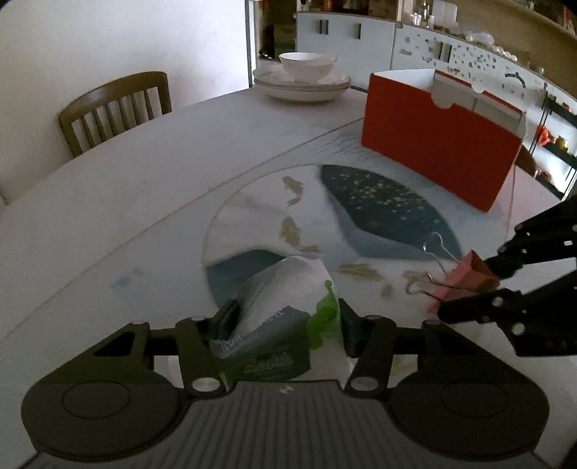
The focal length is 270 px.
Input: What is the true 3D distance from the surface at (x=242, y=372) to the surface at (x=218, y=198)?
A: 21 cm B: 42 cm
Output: A
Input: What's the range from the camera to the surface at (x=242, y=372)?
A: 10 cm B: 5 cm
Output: A
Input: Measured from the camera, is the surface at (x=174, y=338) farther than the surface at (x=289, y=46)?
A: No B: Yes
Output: A
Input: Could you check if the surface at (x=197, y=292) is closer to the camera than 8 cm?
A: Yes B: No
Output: B
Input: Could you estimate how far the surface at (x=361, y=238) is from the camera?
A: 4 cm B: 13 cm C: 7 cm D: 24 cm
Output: D
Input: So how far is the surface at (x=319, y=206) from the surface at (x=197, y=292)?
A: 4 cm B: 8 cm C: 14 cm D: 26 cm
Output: C
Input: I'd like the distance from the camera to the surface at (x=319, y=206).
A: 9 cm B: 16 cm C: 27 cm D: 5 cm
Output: C
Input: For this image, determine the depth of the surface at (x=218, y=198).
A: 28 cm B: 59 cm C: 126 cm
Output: A
